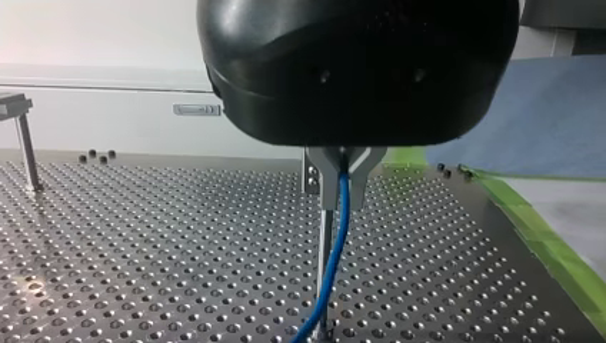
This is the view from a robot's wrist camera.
Roughly how far is the point at column 223, row 209 from the post at pixel column 325, row 242 in the actual scene (inches)? Reply in plain English.
Looks like 9.3 inches.
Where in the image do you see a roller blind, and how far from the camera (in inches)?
The camera can't see the roller blind from here.
